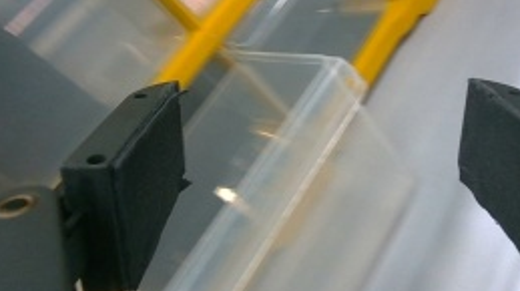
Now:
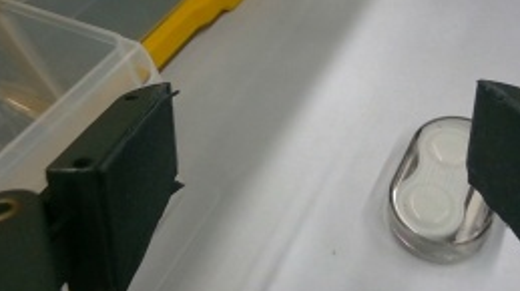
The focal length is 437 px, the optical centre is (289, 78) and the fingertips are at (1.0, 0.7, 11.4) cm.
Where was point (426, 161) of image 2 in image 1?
out of view
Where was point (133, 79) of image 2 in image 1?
[344, 90]
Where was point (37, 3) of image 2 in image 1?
[265, 49]
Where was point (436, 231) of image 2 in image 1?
out of view
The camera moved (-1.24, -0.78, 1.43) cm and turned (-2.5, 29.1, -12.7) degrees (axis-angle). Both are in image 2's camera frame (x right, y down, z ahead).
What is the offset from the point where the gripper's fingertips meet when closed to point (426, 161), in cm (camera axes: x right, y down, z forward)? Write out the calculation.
Match in image 1: out of view, so can't triangulate
Depth ≈ 18.6 cm
Right of the camera = (x − centre x) × depth ÷ focal length = (426 − 289) × 18.6 ÷ 437 = 5.8 cm
Down from the camera = (y − centre y) × depth ÷ focal length = (161 − 78) × 18.6 ÷ 437 = 3.5 cm
From the fingertips = (right, down, depth) − fingertips = (5.8, 3.5, 18.6) − (1.0, 0.7, 11.4) = (4.8, 2.8, 7.2) cm
Would closing now pinch that exact spot? no
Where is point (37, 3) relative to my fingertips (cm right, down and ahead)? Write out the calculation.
Match in image 1: (265, 49)
Lens distortion: small, but the parallax is too slight for a reliable depth
Depth ≈ 19.9 cm
Right of the camera ≈ -11.6 cm
Down from the camera ≈ -3.5 cm
From the fingertips = (right, down, depth) − fingertips = (-11.6, -3.5, 19.9) − (1.0, 0.7, 11.4) = (-12.6, -4.2, 8.5) cm
Would closing now pinch that exact spot? no
